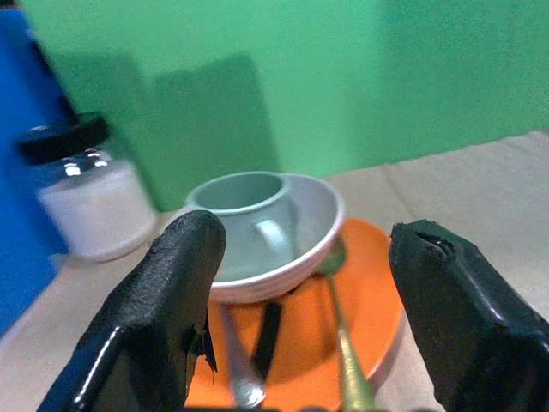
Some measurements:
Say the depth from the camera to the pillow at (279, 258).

I can't answer that: there isn't a pillow in the photo.

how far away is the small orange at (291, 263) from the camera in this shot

This image doesn't seem to have a small orange in it.

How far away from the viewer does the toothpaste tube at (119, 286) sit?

I can't find the toothpaste tube in this picture.

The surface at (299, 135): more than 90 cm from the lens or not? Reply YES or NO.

NO

